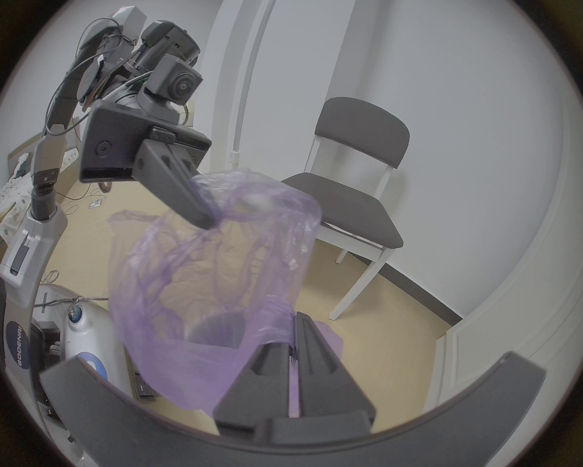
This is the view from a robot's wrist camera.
Between the spot at (333, 263) and the spot at (324, 311), which is nearer the lens?
The spot at (324, 311).

Which has the lower depth value, the spot at (427, 174) or the spot at (325, 201)?
The spot at (325, 201).

Is the spot at (332, 115) more than 120 cm from where the picture was taken?
No.

Is it the spot at (314, 299) or the spot at (200, 128) that's farther from the camera?
The spot at (200, 128).

How far from the spot at (200, 128) is the spot at (333, 263)?
Roughly 145.0 cm.

